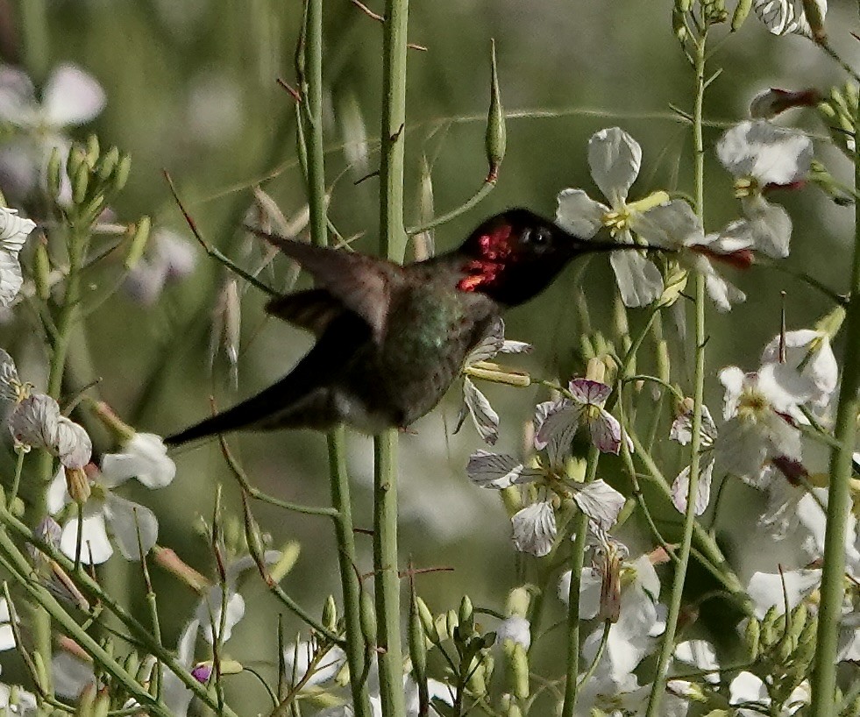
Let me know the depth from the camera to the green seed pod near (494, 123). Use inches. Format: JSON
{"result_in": 16.1}
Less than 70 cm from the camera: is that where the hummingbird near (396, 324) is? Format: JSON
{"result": true}
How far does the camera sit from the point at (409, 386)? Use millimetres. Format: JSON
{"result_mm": 426}
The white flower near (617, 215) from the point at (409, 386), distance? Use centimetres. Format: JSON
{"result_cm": 5.6}
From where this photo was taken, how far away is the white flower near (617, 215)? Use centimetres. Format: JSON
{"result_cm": 43.8}
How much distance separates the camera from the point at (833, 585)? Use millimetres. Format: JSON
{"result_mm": 390}
